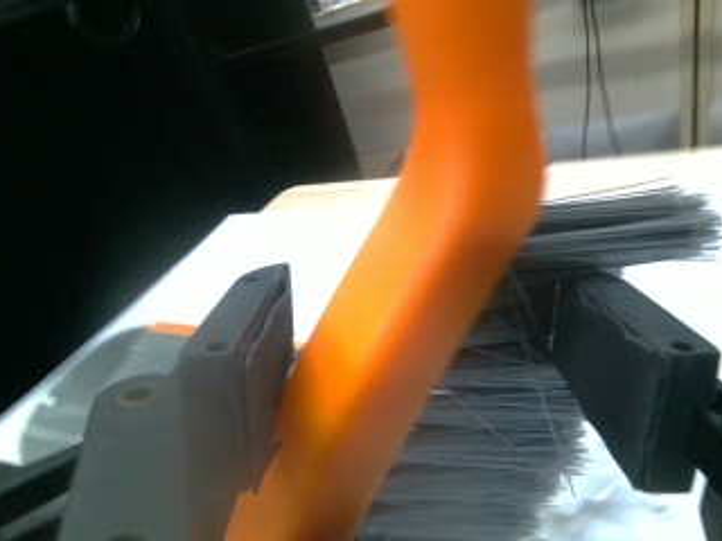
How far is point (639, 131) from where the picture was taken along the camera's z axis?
51.00 inches

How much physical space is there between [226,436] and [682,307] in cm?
26.5

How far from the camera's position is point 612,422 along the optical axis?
82 mm

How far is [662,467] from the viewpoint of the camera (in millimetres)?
75

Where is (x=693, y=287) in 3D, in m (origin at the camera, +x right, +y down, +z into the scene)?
(0.185, 0.009, 0.263)

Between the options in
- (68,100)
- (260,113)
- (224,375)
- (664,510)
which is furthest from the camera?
(260,113)

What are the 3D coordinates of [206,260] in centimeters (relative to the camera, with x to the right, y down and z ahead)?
(-16.4, -1.1, 53.0)

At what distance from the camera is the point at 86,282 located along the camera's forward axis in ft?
2.30

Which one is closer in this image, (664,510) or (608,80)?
(664,510)

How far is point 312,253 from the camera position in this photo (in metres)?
0.46

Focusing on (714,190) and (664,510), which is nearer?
(664,510)

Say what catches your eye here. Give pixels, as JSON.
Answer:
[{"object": "grey bristles", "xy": [533, 415]}]

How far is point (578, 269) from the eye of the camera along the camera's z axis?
9.8 centimetres

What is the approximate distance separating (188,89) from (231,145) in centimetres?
12.2

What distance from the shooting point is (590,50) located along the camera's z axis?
122.1 cm

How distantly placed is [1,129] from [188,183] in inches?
11.15

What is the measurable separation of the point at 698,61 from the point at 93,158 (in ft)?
4.36

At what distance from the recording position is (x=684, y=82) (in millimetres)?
1185
